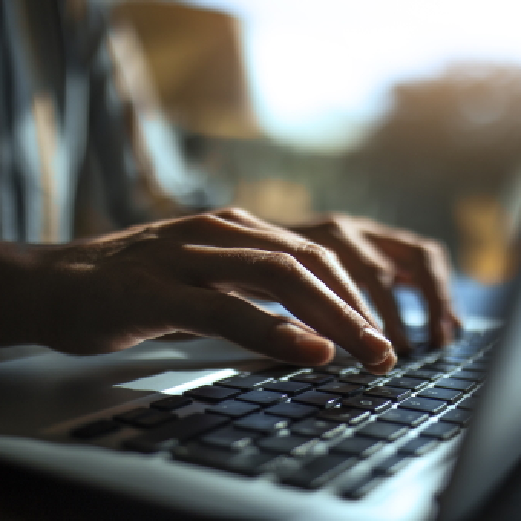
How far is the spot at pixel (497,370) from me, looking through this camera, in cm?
Depth: 19 centimetres.
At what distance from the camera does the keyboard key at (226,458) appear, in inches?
I'd say 8 inches.
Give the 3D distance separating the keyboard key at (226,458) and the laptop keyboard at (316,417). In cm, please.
~4 centimetres
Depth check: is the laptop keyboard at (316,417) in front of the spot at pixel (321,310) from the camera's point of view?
Yes
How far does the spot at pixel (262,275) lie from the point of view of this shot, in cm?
The depth is 31 centimetres.
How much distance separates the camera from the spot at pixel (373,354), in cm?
Approximately 28 centimetres.
